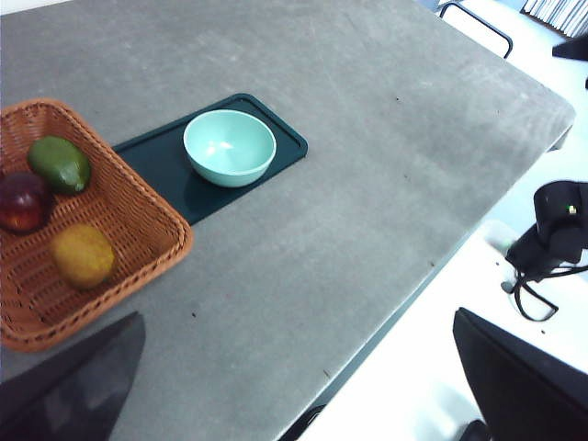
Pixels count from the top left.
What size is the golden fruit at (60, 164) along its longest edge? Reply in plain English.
Looks like 7.4 centimeters.
